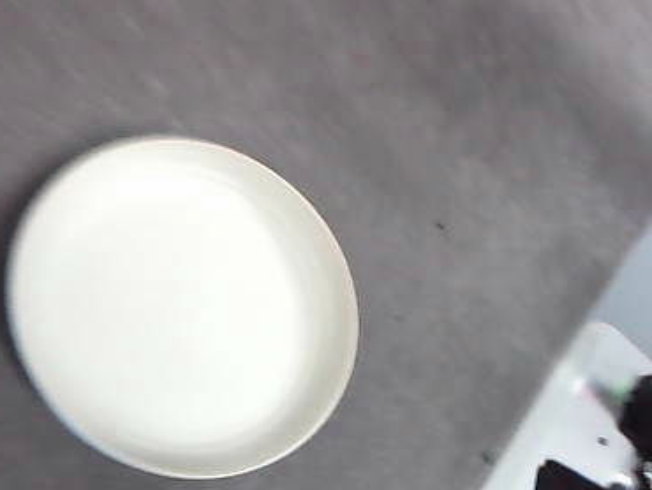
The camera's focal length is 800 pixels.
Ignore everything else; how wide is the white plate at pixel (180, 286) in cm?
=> 21.1
